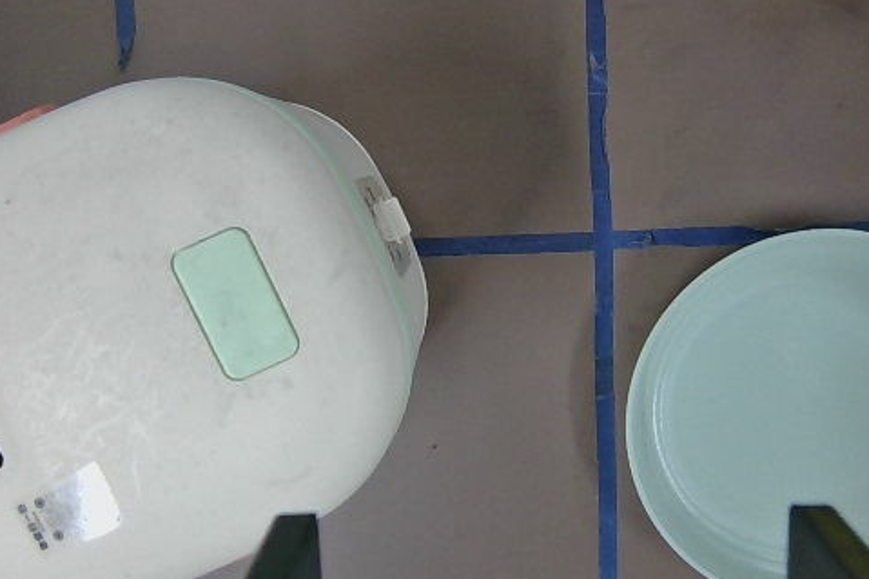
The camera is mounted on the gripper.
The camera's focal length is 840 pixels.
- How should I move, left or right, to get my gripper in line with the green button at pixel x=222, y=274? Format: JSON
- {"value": "left"}
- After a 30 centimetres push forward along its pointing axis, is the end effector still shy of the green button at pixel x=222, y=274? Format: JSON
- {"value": false}
